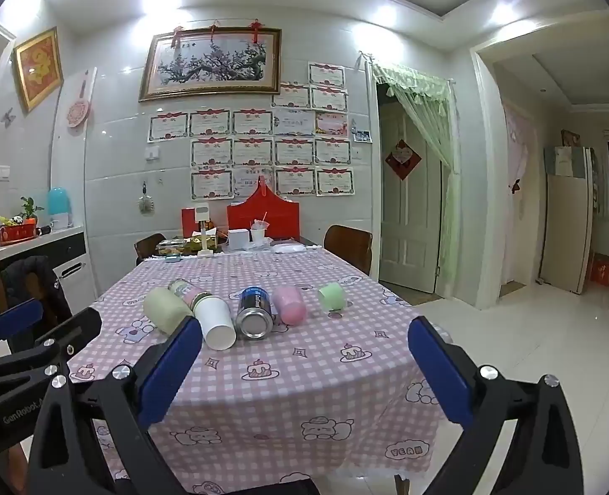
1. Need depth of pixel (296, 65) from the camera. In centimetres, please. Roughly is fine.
150
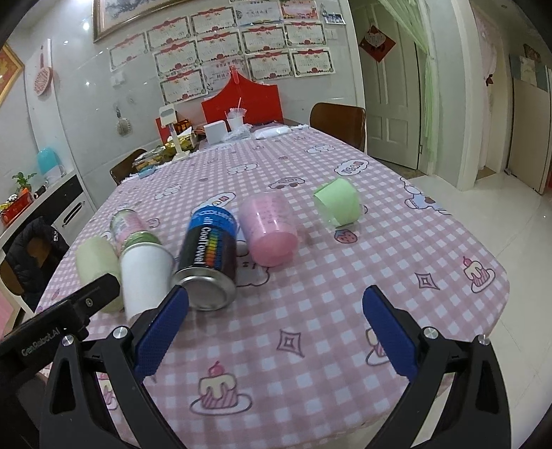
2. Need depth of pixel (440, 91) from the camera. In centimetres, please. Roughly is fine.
129
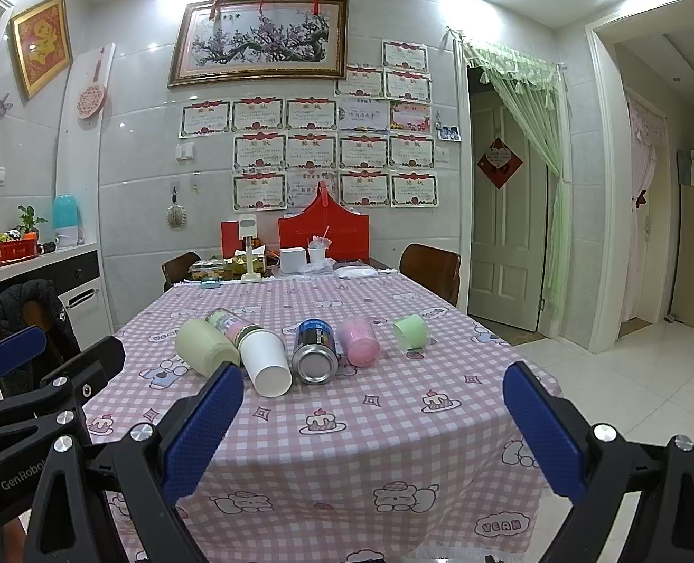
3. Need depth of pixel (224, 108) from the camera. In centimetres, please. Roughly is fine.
143
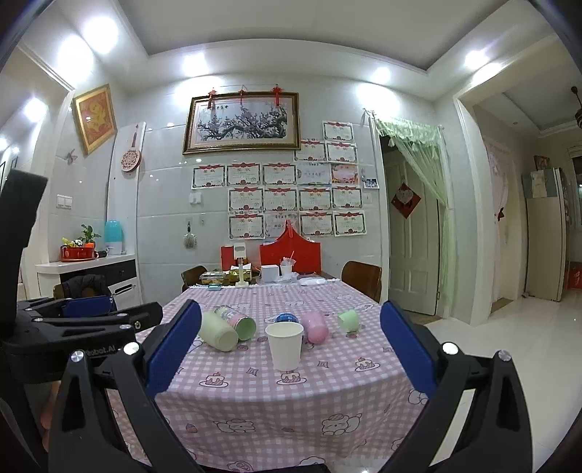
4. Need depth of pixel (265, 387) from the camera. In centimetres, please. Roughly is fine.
33
